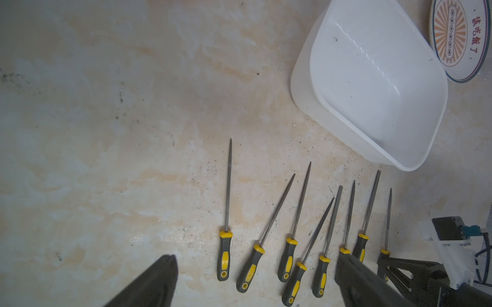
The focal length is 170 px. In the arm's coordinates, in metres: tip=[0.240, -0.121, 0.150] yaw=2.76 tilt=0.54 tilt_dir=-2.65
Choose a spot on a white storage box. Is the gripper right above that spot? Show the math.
White storage box: pixel (372, 79)
Where the gripper would land: (212, 194)
Error right in the image: about 0.263 m
Error up in the image: about 0.161 m
Image right, in the arm's axes = (cos(yaw), sin(yaw)) = (cos(2.76), sin(2.76)) = (-0.928, 0.372)
Image up, in the arm's axes = (-sin(yaw), cos(yaw)) = (-0.372, -0.928)
Move = error right * image right + error up * image up = 0.263 * (-0.928, 0.372) + 0.161 * (-0.372, -0.928) = (-0.304, -0.052) m
Target = tip + move = (0.240, -0.121) + (-0.304, -0.052) = (-0.064, -0.173) m
Distance to move = sqrt((-0.304)^2 + (-0.052)^2) = 0.308 m
Lined up (within 0.02 m)? 0.308 >= 0.02, so no
